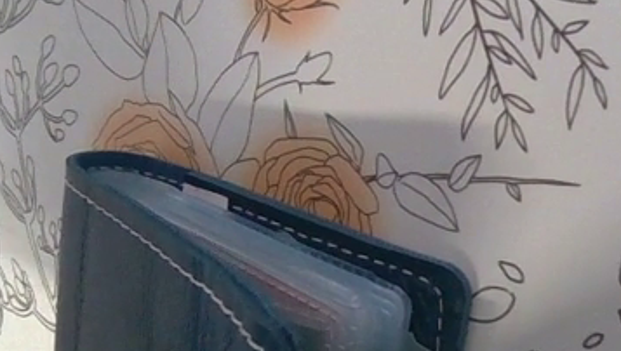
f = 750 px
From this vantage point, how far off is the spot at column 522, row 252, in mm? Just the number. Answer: 95
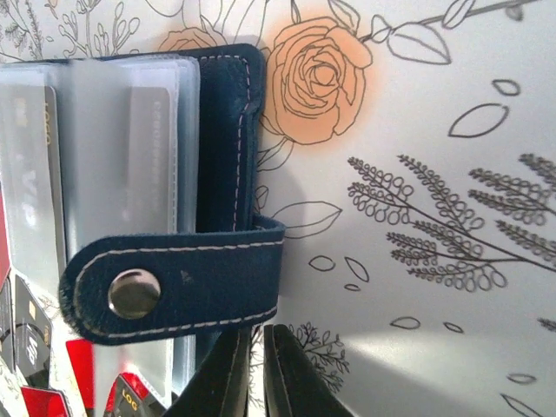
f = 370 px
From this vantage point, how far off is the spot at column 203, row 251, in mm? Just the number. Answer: 76
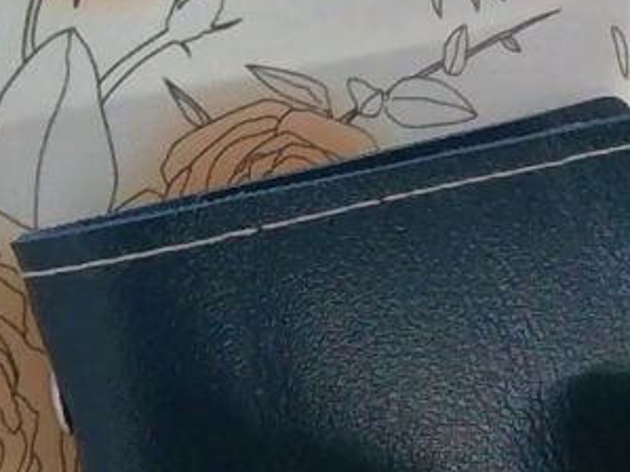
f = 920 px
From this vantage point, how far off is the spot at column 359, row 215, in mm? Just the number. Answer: 88
